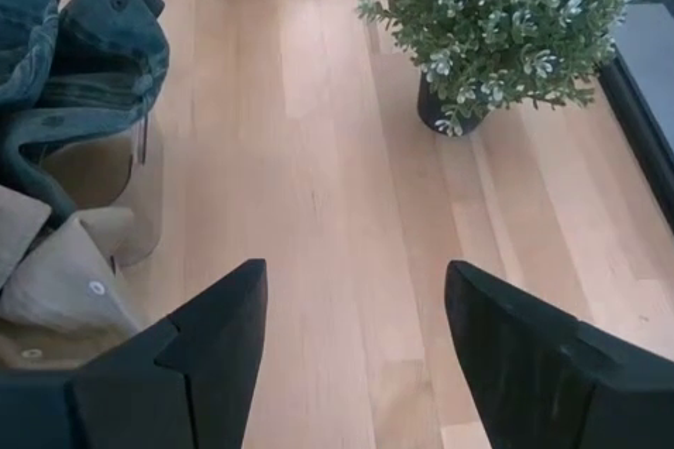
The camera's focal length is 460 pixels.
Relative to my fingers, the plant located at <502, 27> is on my right.
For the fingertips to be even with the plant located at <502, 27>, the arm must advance twenty-three centimetres.
